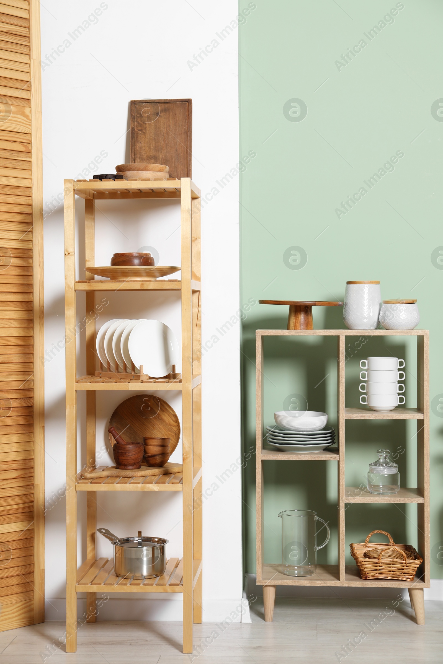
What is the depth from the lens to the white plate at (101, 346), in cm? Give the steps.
Edge pixels: (118, 318), (104, 367)
Physical span parallel to the image plane ≈ 19.0 cm
Span in the image = √((118 − 104)² + (367 − 318)²) = 51 px
Focal length ≈ 580 px
Depth = focal length × physical span / span in the image = 580 × 19.0 / 51 = 216.1 cm
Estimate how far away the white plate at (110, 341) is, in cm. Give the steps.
Edge pixels: (122, 319), (111, 371)
Physical span parallel to the image plane ≈ 19.6 cm
Span in the image = √((122 − 111)² + (371 − 319)²) = 53 px
Depth = focal length × physical span / span in the image = 580 × 19.6 / 53 = 214.5 cm
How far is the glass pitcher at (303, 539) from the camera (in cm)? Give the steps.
Edge pixels: (303, 510), (303, 576)
Physical span parallel to the image plane ≈ 27.1 cm
Span in the image = 576 − 510 = 66 px
Depth = focal length × physical span / span in the image = 580 × 27.1 / 66 = 238.2 cm
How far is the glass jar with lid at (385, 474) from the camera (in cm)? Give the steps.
Edge pixels: (383, 448), (383, 494)
Physical span parallel to the image plane ≈ 18.2 cm
Span in the image = 494 − 448 = 46 px
Depth = focal length × physical span / span in the image = 580 × 18.2 / 46 = 229.5 cm
